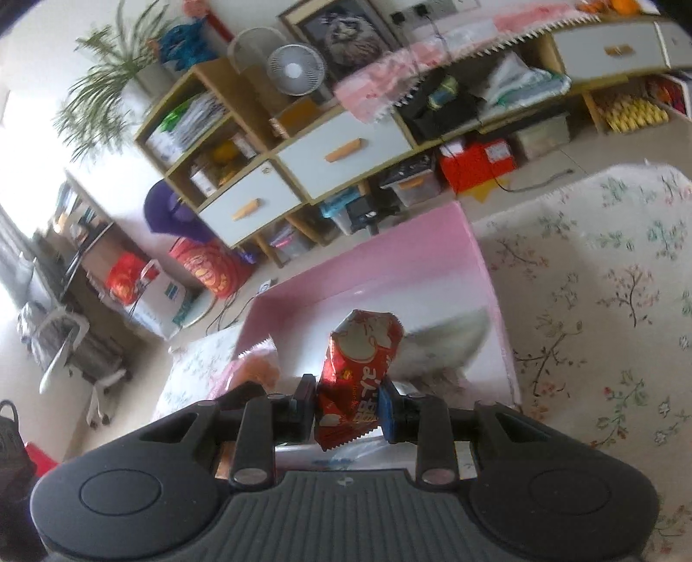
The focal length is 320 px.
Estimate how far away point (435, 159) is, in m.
0.859
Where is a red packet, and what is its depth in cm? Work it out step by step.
Pixel: (363, 344)
Endpoints: (335, 446), (373, 312)
Apparent span = √((373 − 335)² + (446 − 312)²) = 139 px
Physical span ≈ 5.8 cm
Depth = focal length × physical span ÷ apparent span = 320 × 5.8 ÷ 139 = 13.4 cm
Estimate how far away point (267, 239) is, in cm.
117.7
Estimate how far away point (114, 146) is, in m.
0.939
